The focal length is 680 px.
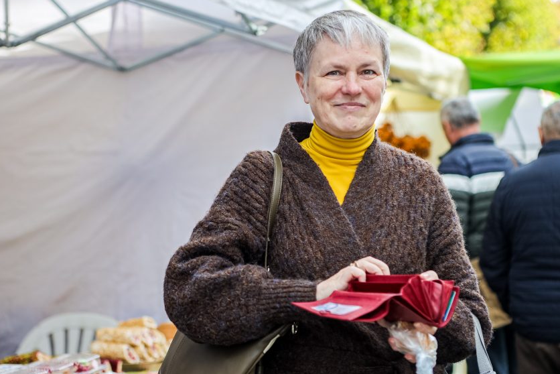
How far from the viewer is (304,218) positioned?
5.63 feet

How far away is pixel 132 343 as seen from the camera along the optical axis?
153 inches

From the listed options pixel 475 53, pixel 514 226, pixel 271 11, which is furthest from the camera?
pixel 475 53

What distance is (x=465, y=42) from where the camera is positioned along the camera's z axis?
1296 centimetres

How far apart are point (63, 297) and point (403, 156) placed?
11.5 feet

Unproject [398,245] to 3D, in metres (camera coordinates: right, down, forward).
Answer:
(0.29, 0.14, 1.68)

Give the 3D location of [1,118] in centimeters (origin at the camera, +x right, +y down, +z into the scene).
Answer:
(-194, -48, 473)

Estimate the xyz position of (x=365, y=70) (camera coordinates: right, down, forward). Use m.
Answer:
(0.22, -0.30, 1.73)

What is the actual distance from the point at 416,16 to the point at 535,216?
7.52 metres

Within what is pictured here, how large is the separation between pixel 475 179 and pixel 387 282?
11.9 feet

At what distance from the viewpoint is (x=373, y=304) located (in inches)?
51.8

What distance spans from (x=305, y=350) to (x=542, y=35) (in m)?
20.5

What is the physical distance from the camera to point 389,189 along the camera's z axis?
176 centimetres

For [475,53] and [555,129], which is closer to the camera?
[555,129]

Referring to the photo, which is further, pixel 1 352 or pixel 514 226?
pixel 1 352

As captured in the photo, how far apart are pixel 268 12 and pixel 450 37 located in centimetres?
975

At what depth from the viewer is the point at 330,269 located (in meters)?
1.66

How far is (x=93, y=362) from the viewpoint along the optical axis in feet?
10.5

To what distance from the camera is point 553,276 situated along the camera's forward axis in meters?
3.76

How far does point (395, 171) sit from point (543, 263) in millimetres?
2342

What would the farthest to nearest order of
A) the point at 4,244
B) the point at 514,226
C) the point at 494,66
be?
the point at 494,66, the point at 4,244, the point at 514,226

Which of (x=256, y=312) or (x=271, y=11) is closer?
(x=256, y=312)

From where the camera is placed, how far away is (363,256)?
5.44 ft
